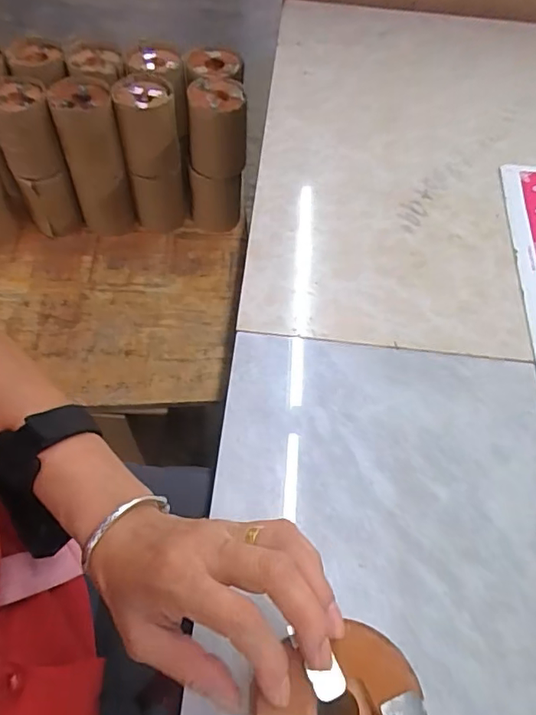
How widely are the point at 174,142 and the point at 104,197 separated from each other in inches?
6.07

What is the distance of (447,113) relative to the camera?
658 millimetres

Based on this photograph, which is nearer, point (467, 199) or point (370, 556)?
point (370, 556)

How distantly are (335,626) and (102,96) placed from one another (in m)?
0.754

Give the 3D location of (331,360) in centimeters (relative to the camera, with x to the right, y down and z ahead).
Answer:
(5.6, 0.3, 45.2)

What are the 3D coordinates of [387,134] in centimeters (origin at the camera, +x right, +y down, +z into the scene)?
(14.2, -26.4, 62.9)

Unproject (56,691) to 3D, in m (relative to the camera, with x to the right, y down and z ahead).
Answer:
(-0.130, 0.204, 0.298)

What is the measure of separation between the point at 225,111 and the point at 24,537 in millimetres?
620

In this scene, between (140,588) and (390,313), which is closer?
(140,588)

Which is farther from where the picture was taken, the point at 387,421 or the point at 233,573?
the point at 387,421

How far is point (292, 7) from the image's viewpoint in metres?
0.777

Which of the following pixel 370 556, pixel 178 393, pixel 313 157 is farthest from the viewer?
pixel 178 393

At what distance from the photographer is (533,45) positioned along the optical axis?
0.754 metres

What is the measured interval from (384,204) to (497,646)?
1.396 feet

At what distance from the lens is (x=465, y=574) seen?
14.12 inches

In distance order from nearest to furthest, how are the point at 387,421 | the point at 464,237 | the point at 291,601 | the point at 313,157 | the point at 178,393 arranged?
the point at 291,601 < the point at 387,421 < the point at 464,237 < the point at 313,157 < the point at 178,393

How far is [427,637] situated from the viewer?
1.098 ft

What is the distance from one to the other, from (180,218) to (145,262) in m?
0.106

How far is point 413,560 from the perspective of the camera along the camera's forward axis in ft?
1.183

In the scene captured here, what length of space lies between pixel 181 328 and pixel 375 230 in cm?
35.8

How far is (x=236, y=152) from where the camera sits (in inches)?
30.81

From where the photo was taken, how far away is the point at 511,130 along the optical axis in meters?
0.644

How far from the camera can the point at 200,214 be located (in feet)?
2.928
